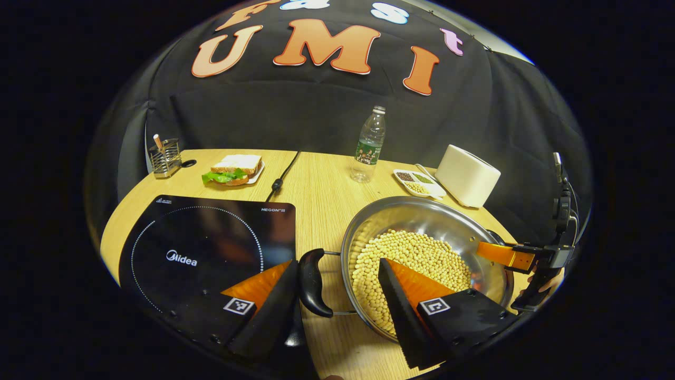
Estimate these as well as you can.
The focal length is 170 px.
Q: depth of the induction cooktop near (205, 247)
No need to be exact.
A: Roughly 15 centimeters from the viewpoint.
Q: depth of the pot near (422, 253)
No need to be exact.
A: Roughly 24 centimeters from the viewpoint.
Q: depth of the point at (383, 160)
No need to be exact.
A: Roughly 68 centimeters from the viewpoint.
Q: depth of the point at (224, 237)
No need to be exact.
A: Roughly 18 centimeters from the viewpoint.
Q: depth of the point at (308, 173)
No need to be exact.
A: Roughly 45 centimeters from the viewpoint.
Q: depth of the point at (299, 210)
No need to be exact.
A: Roughly 31 centimeters from the viewpoint.
